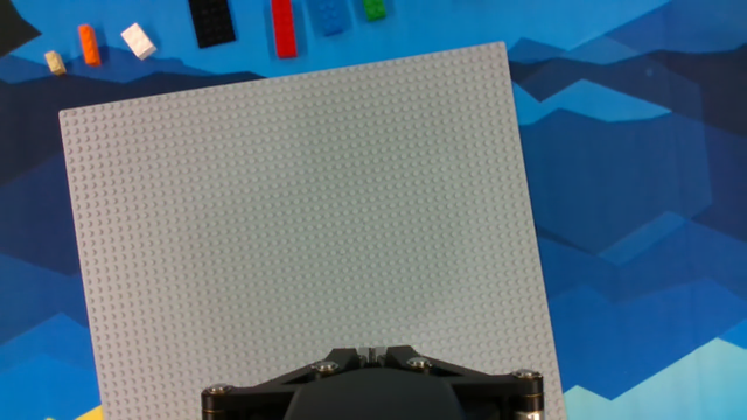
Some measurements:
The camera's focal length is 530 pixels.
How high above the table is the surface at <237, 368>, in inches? 0.0 inches.
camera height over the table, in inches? 17.7 inches.
